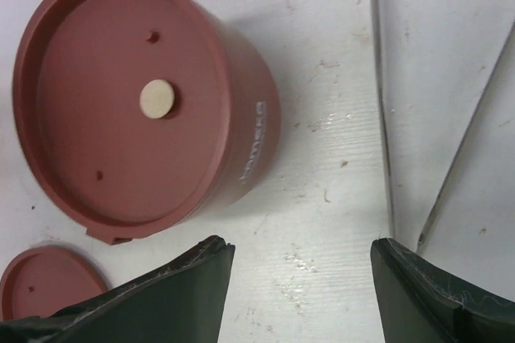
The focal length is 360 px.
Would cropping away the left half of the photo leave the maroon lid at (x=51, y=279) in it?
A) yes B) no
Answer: B) no
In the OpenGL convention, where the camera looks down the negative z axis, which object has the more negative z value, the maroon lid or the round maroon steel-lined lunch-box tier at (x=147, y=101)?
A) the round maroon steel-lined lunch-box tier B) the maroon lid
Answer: B) the maroon lid
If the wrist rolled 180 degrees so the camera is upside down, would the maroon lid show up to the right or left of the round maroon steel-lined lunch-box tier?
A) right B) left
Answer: A) right
